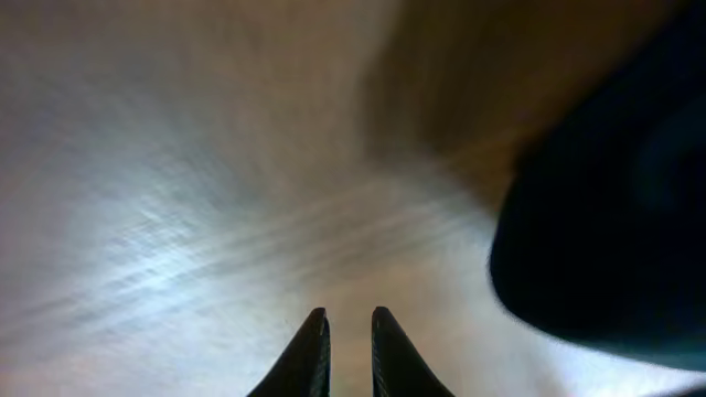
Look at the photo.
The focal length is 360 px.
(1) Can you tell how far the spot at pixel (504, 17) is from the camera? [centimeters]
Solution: About 9cm from the camera.
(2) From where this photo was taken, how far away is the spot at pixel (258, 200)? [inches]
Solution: 4in, roughly.
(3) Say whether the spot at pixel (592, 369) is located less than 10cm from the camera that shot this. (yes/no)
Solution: No
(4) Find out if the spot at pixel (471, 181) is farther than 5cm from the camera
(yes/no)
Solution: Yes
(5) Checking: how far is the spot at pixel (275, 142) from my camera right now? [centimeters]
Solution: 10cm, roughly.
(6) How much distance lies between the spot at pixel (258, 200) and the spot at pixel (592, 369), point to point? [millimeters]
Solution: ~272mm
